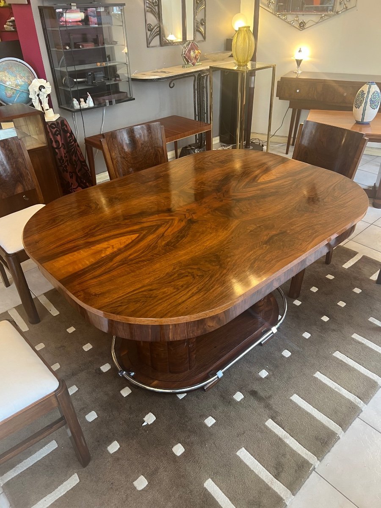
[request] Estimate the true distance between the dining chair @ (329, 158) and the table pedestal base @ (197, 352).
1: 2.17 meters 2: 1.23 meters
[reply] 2
[request] Estimate how far from the lens the yellow glass lamp @ (241, 40) is.
1: 3.60 meters 2: 0.38 meters 3: 0.81 meters 4: 1.71 meters
[reply] 1
[request] Estimate the real-world distance between the yellow glass lamp @ (241, 40) and the white figurine @ (41, 97).
1: 2.62 meters 2: 1.50 meters 3: 0.85 meters
[reply] 2
[request] distance camera the point at (233, 209)
1: 0.98 meters 2: 2.07 meters
[reply] 2
[request] Kindly provide the distance between the point at (1, 150) and the point at (305, 342).
1: 0.98 meters 2: 1.76 meters 3: 3.18 meters 4: 0.54 meters
[reply] 2
[request] Say which is more distant from the camera: the dining chair @ (329, 158) or the table pedestal base @ (197, 352).
1: the dining chair 2: the table pedestal base
[reply] 1
[request] I want to know how far the white figurine @ (41, 97) is from the camera.
1: 1.50 meters 2: 3.15 meters
[reply] 2
[request] What's the distance from my viewpoint to the point at (1, 150)?
1: 2.45 meters 2: 3.77 meters
[reply] 1
